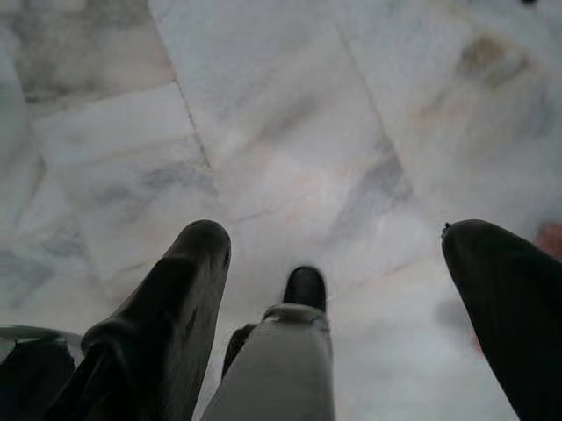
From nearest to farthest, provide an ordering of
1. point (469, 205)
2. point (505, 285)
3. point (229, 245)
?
1. point (505, 285)
2. point (229, 245)
3. point (469, 205)

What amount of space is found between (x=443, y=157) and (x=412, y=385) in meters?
0.398

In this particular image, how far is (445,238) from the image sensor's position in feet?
0.333

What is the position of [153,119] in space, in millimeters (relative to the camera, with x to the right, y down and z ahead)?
(-249, -169, 679)

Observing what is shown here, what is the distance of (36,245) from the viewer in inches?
26.97

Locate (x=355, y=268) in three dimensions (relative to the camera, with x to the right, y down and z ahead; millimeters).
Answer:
(127, 108, 618)

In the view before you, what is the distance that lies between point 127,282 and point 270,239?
0.927ft

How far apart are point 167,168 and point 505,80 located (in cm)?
63.2

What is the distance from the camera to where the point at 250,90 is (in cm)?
66.3

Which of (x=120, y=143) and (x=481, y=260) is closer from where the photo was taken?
(x=481, y=260)

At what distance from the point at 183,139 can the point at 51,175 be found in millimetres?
281

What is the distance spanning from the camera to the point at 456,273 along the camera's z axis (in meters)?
0.095

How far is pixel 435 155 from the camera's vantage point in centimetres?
62.0

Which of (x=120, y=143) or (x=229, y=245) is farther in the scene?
(x=120, y=143)

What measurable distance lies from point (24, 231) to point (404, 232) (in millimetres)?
727

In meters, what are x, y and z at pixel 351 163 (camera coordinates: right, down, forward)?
(0.124, -0.078, 0.633)

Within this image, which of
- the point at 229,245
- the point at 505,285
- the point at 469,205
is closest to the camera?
the point at 505,285

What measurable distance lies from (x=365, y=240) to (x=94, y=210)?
1.690 feet

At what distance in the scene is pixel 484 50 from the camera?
628 millimetres

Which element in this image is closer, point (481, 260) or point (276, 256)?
point (481, 260)

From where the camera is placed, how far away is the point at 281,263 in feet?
2.072

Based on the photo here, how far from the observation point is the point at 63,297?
0.670 meters

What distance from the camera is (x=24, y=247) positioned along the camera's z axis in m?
0.688
